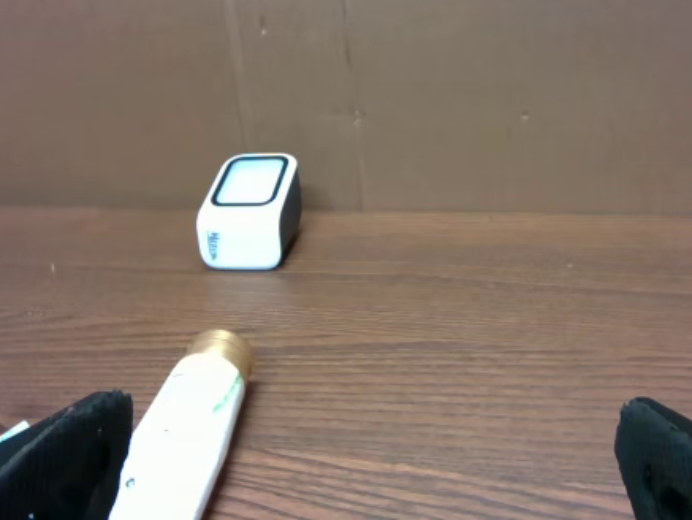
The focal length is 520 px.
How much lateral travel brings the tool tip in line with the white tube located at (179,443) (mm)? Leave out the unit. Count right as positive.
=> -111
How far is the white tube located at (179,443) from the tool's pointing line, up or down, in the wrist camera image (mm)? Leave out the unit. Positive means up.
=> -158
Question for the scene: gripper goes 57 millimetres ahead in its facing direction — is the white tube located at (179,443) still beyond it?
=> yes
